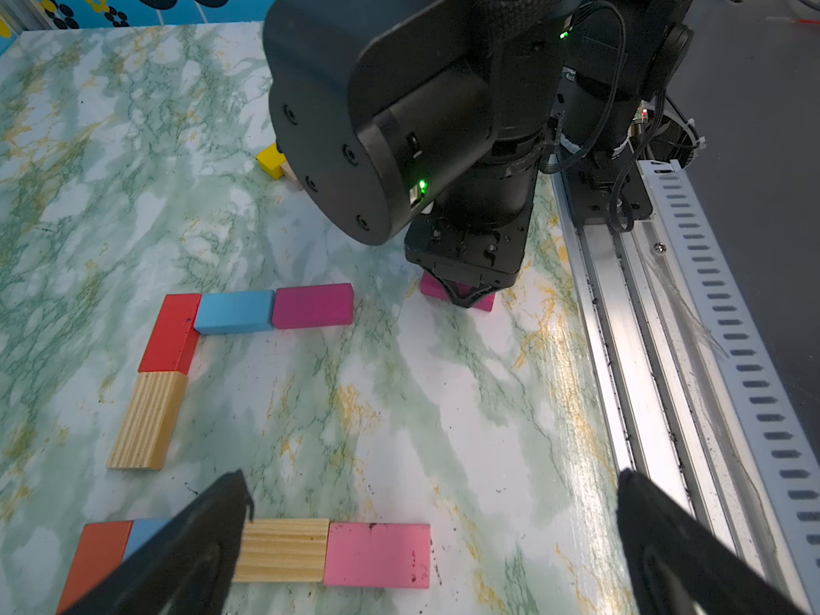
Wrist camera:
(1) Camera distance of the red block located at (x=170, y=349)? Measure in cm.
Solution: 28.8 cm
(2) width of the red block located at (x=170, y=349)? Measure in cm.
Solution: 3.5 cm
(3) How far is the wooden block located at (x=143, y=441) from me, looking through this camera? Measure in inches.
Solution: 10.1 in
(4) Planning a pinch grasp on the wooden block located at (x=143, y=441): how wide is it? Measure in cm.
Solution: 3.3 cm
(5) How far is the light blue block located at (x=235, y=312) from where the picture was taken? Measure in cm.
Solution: 30.2 cm
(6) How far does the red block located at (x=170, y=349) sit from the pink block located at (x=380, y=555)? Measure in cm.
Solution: 20.3 cm
